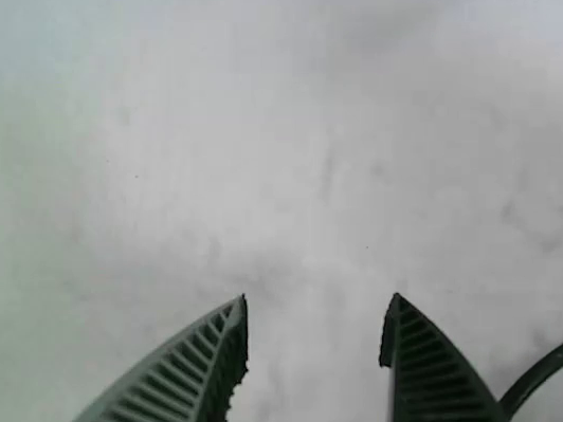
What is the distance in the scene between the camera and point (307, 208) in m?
0.165

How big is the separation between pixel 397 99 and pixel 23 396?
0.165m

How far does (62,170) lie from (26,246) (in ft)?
0.099

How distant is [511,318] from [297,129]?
0.306 feet

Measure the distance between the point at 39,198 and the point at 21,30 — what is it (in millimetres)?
68

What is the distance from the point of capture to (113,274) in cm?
16.7

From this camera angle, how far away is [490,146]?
164 millimetres

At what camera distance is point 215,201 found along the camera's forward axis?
0.552ft

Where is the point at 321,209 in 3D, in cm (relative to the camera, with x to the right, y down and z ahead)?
(1.4, 0.0, 16.5)

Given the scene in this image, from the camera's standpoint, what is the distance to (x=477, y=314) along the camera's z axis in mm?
157

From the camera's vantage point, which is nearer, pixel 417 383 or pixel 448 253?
pixel 417 383

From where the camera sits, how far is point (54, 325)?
0.165 metres

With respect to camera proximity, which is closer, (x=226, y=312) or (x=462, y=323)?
(x=226, y=312)

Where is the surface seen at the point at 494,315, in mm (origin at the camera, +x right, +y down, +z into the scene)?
(68, 33, 156)

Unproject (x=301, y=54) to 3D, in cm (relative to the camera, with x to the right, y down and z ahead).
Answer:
(0.7, -5.6, 17.5)

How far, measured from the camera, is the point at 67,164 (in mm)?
175

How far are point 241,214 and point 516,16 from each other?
11.8cm

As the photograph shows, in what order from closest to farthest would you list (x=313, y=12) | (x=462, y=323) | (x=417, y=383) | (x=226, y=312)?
(x=417, y=383) → (x=226, y=312) → (x=462, y=323) → (x=313, y=12)

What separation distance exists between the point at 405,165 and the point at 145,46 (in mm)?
105

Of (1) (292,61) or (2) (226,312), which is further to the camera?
(1) (292,61)

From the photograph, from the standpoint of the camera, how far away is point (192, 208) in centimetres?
16.8

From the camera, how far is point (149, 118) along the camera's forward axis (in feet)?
0.574

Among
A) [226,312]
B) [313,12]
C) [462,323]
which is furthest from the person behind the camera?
[313,12]
